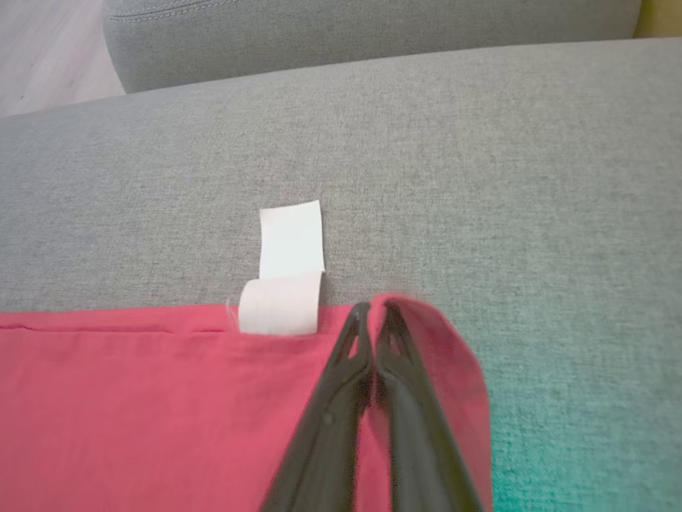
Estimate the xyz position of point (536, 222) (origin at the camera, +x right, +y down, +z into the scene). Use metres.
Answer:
(0.074, -0.013, 0.127)

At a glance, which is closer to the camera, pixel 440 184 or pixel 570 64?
pixel 440 184

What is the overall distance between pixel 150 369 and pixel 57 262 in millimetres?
82

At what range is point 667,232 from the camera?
0.115 meters

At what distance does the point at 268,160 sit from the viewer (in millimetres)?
174

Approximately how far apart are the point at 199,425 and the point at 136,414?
0.026 m

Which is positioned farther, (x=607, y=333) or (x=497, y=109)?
(x=497, y=109)

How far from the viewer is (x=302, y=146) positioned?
0.174 metres

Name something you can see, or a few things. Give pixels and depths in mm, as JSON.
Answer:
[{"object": "white tag", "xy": [287, 283], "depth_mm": 131}]

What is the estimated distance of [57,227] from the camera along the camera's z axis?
18.4cm

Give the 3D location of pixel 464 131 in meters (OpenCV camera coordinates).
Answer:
(0.056, -0.056, 0.158)

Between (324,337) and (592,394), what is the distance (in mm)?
87

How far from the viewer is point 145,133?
21.2 cm

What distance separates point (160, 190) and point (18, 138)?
153mm

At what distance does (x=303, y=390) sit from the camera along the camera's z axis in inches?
4.53

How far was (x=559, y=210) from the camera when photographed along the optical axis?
5.03 inches

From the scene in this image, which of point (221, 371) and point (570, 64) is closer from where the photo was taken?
point (221, 371)

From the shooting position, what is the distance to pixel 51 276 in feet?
0.549
